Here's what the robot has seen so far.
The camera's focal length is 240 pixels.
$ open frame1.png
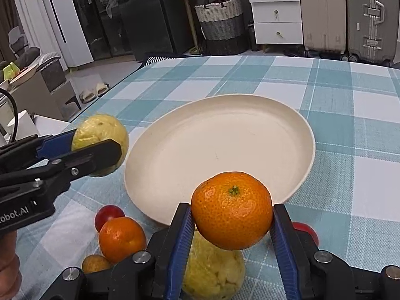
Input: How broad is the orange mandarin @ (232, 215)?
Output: 0.038 m.
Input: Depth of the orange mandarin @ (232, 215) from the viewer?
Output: 0.103 m.
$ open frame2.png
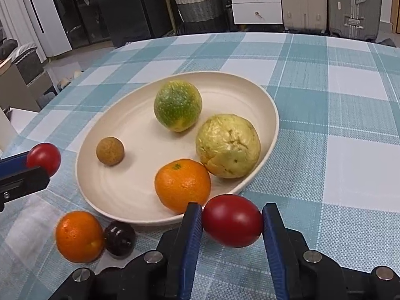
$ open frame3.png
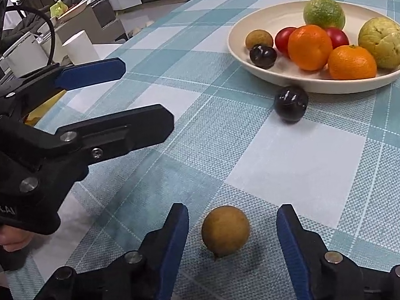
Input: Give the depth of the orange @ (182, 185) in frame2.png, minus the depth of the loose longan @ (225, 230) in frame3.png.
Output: 0.040 m.
